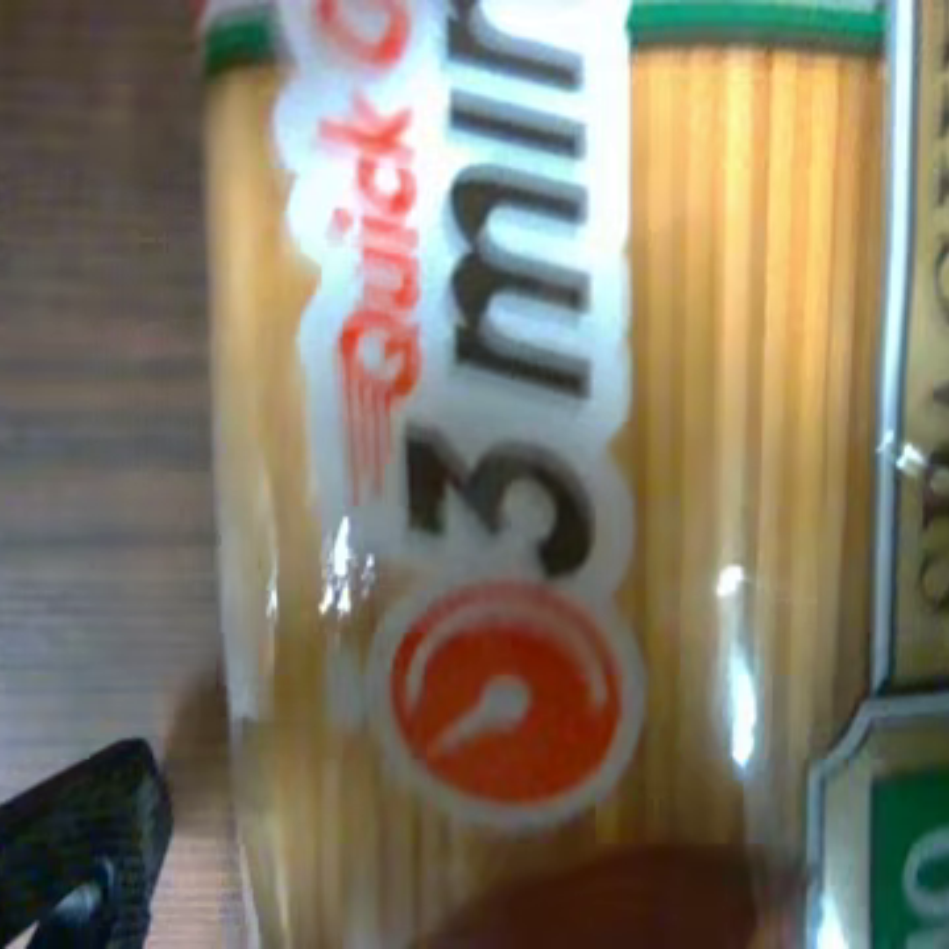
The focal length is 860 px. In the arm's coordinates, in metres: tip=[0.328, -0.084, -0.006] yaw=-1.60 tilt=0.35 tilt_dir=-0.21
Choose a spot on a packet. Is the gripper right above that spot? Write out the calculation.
Packet: at (657, 307)
Spot straight below the gripper: (586, 786)
Offset right in the picture ≈ 0.003 m
Offset up in the picture ≈ 0.050 m
Picture right, in the arm's axes = (cos(yaw), sin(yaw)) = (cos(-1.60), sin(-1.60)) = (-0.029, -1.000)
Picture up, in the arm's axes = (-sin(yaw), cos(yaw)) = (1.000, -0.029)
Move = offset right · picture right + offset up · picture up = 0.003 · (-0.029, -1.000) + 0.050 · (1.000, -0.029) = (0.050, -0.004) m
Goal = tip + move = (0.328, -0.084) + (0.050, -0.004) = (0.378, -0.088) m
Length of the move = √(0.050² + (-0.004)²) = 0.050 m
Lined up (within 0.02 m)? 0.050 ≥ 0.02, so no
